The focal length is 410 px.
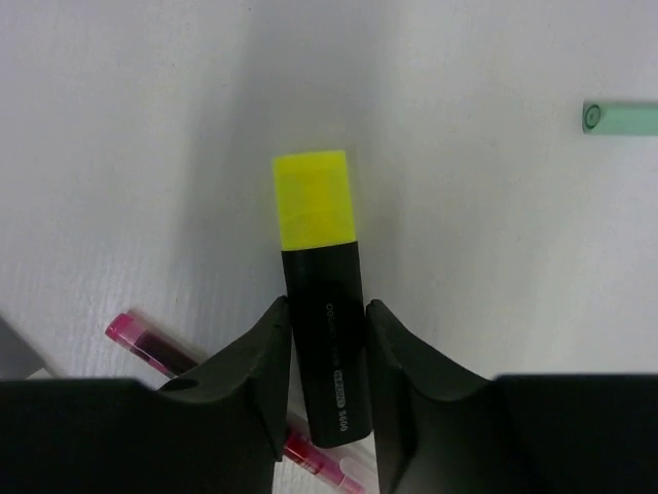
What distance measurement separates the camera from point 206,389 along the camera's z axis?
0.238 feet

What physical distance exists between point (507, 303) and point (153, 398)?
0.147 m

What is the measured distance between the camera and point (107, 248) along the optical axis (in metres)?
0.143

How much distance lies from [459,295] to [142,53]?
0.477ft

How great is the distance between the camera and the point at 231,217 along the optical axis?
0.147 metres

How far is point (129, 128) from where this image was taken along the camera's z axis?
0.464ft

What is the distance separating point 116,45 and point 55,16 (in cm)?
2.2

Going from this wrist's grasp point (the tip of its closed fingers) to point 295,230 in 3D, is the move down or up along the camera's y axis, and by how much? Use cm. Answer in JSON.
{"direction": "up", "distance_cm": 2.9}

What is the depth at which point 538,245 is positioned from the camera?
15.9 centimetres

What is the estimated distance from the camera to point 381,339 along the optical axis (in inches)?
4.22

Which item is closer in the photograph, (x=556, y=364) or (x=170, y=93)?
(x=170, y=93)

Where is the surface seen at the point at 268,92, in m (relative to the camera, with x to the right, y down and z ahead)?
(-0.024, -0.058, 0.145)

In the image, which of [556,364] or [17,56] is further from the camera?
[556,364]

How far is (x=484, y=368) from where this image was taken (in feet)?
0.523

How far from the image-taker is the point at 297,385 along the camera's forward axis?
151 millimetres

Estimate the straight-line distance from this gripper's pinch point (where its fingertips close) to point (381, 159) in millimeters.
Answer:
60

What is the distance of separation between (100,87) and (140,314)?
0.265ft

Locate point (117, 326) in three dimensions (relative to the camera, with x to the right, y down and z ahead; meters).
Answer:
(-0.076, 0.026, 0.140)

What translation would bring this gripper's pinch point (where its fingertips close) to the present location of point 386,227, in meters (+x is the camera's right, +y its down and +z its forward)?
(0.021, -0.031, 0.003)

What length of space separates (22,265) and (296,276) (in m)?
0.098

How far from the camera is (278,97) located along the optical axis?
146 millimetres

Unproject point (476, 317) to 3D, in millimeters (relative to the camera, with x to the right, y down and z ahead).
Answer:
(55, 26, 158)

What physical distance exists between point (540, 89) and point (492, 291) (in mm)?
80

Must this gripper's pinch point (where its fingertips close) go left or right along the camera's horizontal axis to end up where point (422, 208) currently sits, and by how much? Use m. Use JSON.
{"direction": "right", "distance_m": 0.035}
